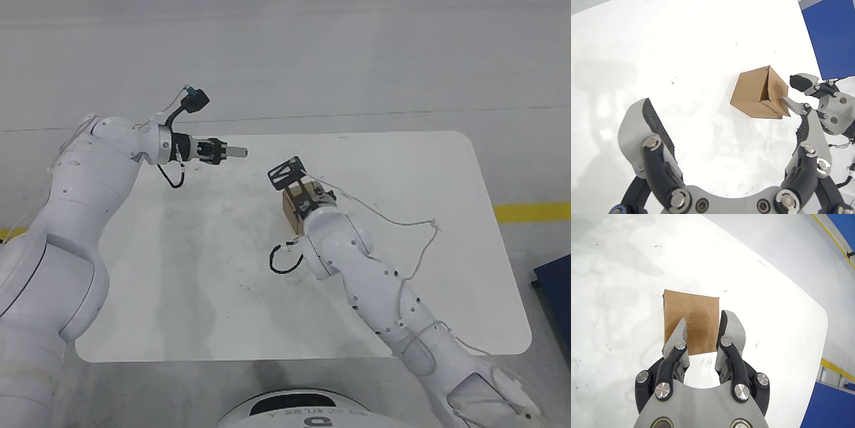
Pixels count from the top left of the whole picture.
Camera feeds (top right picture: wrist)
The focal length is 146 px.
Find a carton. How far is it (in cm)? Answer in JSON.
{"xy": [756, 90], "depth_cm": 27.9}
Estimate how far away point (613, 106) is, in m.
0.18
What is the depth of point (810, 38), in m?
1.08
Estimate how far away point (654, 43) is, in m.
0.22
